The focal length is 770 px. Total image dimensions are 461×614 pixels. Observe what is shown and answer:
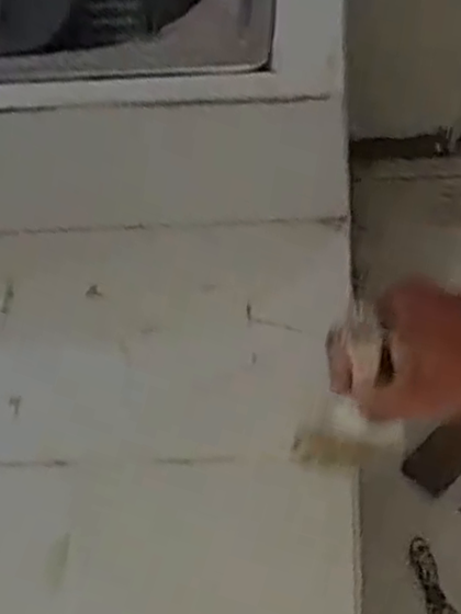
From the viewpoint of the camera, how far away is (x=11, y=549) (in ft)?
1.970

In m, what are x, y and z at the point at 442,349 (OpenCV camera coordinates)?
(0.126, 0.025, 0.454)

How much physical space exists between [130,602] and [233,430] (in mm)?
163

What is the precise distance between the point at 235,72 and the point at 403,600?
848 millimetres

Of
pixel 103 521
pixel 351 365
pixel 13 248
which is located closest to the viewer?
pixel 351 365

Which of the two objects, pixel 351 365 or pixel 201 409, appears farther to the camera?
pixel 201 409

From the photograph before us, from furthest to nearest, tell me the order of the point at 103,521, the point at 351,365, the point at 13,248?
1. the point at 13,248
2. the point at 103,521
3. the point at 351,365

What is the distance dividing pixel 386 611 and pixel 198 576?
601mm

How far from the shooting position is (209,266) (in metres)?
0.664

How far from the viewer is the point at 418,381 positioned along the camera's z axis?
0.461m

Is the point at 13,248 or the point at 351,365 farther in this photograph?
the point at 13,248

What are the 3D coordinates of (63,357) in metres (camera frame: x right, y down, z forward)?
(-0.135, 0.044, 0.654)

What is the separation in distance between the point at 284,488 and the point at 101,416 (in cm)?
16.4

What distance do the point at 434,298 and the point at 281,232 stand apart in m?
0.228

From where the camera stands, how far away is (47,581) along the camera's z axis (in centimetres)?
59.6

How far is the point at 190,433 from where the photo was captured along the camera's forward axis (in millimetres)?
650

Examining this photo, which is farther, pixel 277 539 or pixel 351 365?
pixel 277 539

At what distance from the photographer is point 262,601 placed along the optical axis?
61.9 centimetres

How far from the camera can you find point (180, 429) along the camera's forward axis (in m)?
0.650

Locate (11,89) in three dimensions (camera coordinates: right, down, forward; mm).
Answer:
(-149, -146, 596)

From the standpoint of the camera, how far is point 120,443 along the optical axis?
2.117 ft

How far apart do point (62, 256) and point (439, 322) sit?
13.86 inches

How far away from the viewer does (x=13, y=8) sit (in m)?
0.660
